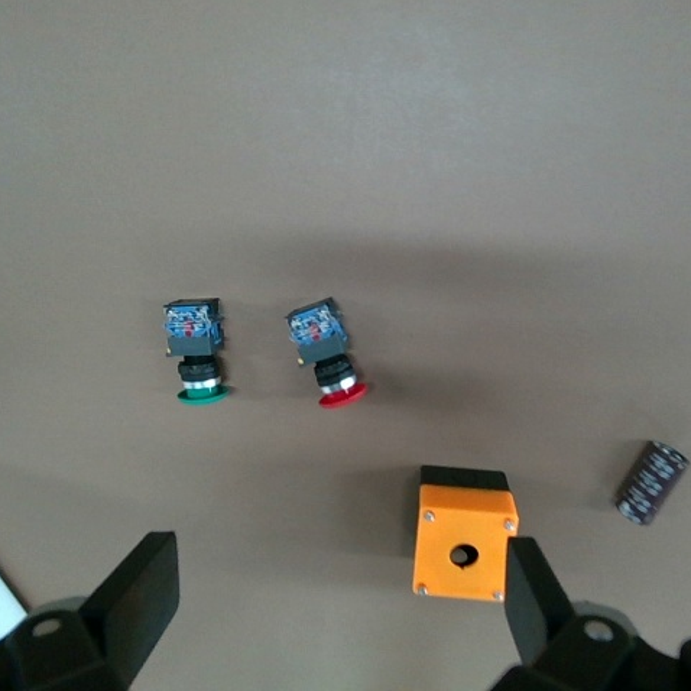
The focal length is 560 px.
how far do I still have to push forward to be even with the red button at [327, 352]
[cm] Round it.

Roughly 25cm ahead of the tips.

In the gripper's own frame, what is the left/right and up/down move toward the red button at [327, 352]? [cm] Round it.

Needs 3cm to the left and 3cm up to point at the red button at [327, 352].

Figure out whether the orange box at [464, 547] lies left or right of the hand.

Right, I think.

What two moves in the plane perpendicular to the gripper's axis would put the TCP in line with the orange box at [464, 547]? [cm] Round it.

The in-plane displacement from the gripper axis to the orange box at [464, 547] amounts to 8cm to the right and 12cm down.

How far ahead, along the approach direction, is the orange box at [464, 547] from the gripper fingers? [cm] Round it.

Approx. 25cm.

